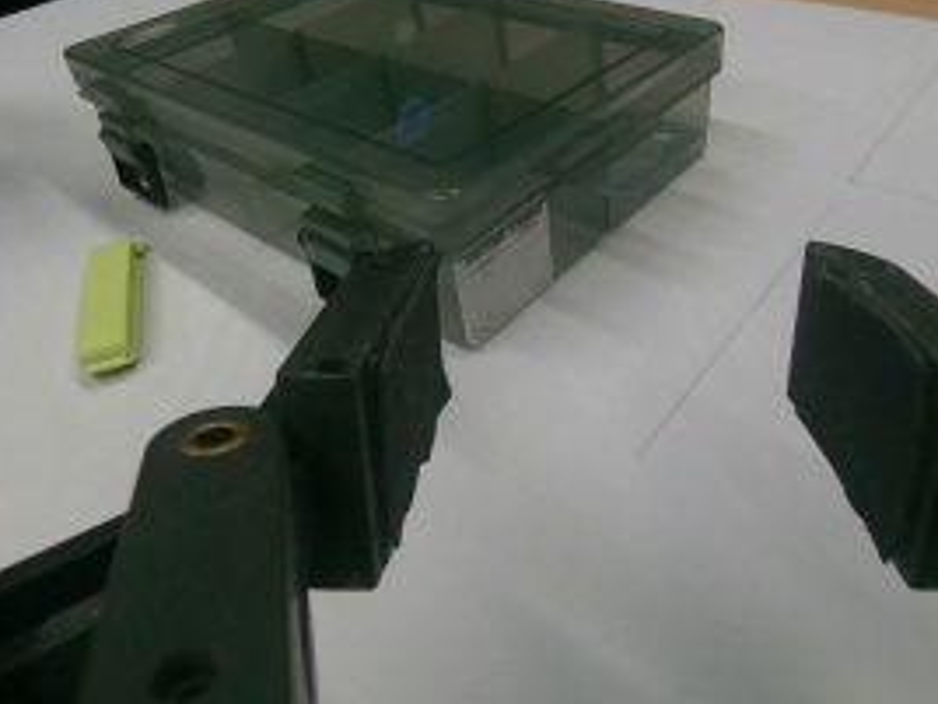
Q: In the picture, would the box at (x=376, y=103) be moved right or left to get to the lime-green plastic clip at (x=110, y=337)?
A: left
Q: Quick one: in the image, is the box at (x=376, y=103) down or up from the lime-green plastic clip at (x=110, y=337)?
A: up
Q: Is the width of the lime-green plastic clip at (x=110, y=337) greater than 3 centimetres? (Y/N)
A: N
